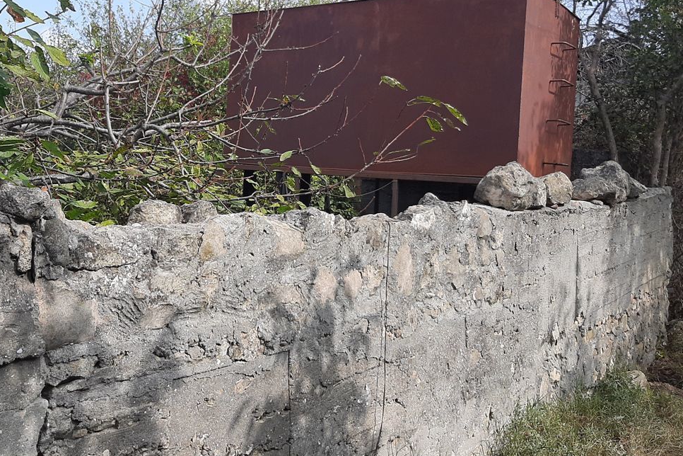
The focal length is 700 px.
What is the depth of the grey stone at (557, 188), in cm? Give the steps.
Edges: (554, 172), (562, 205)
Actual size ≈ 23.1 cm
Apparent size = sqrt((562 - 554)^2 + (205 - 172)^2) = 34 px
Depth = focal length * actual size / apparent size = 700 * 23.1 / 34 = 475.6 cm
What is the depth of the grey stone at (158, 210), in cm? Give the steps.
Edges: (129, 212), (181, 212)
Actual size ≈ 18.1 cm
Apparent size = 181 - 129 = 52 px
Depth = focal length * actual size / apparent size = 700 * 18.1 / 52 = 243.7 cm
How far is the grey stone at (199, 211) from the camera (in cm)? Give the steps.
Edges: (181, 216), (216, 208)
Actual size ≈ 13.4 cm
Apparent size = sqrt((216 - 181)^2 + (216 - 208)^2) = 36 px
Depth = focal length * actual size / apparent size = 700 * 13.4 / 36 = 260.6 cm
